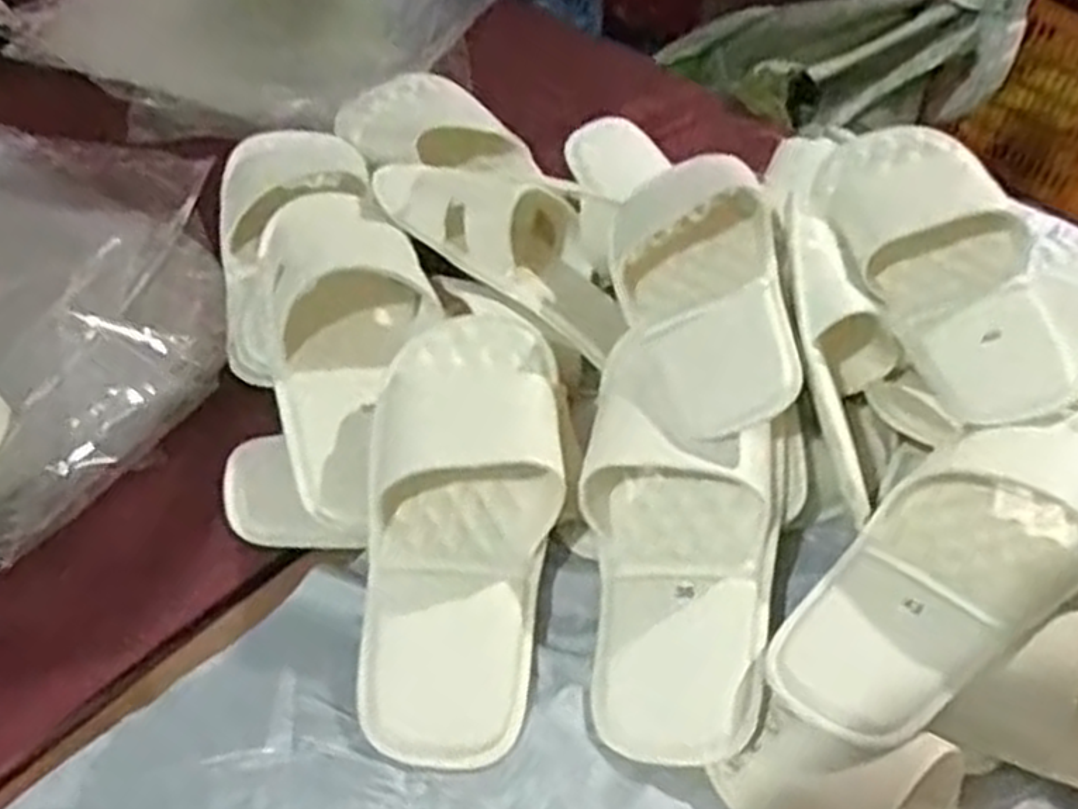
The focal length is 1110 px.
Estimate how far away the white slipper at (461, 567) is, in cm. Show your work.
Edge pixels: (479, 310), (452, 770)
Real size across the line of sight ≈ 25.9 cm
Size in pixels = √((479 - 452)² + (770 - 310)²) = 461 px
Distance from the camera = focal length · real size / size in pixels = 1110 · 25.9 / 461 = 62.4 cm
